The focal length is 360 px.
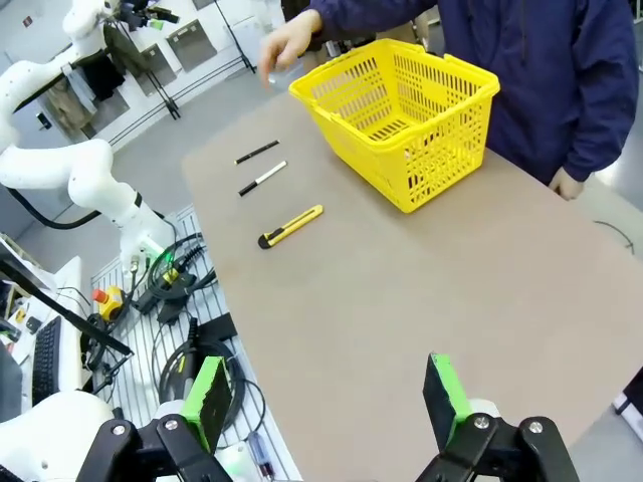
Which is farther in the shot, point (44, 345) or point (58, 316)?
point (58, 316)

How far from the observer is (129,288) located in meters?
0.999

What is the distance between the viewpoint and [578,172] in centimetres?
57.3

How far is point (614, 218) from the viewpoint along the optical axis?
137.6 centimetres

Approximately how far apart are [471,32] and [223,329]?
0.818m

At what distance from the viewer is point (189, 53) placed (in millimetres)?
3607

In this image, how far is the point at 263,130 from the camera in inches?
39.85

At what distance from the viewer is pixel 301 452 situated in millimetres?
449

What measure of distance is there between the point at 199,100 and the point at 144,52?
90.7cm

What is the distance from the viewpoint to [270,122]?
1.029 meters

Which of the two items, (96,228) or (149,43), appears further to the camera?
(149,43)

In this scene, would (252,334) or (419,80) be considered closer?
(252,334)

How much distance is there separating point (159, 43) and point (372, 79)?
378.9 centimetres

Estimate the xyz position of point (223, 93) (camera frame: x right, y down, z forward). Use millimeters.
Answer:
(-1086, -1752, 3715)

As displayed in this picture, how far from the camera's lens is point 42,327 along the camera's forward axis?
969 millimetres

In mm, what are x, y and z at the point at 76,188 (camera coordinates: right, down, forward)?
(-608, -156, 757)

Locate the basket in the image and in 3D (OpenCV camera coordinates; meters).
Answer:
(401,109), at (0.189, -0.331, 0.799)

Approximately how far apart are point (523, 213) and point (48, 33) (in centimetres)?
443.2
